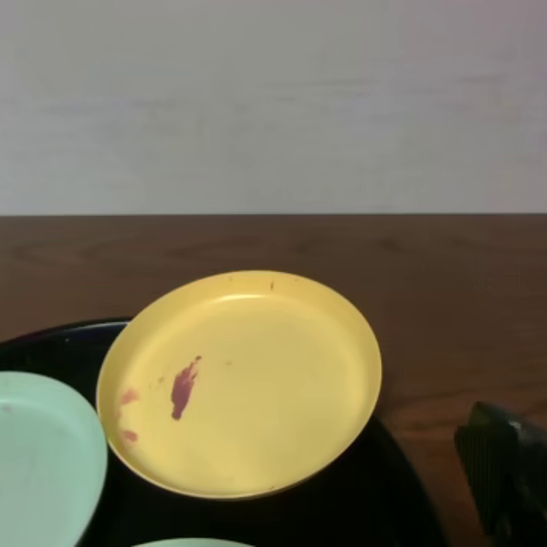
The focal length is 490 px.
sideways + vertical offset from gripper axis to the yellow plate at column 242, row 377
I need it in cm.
Right: 2.4 cm; down: 13.3 cm
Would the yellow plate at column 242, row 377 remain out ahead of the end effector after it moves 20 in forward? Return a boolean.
False
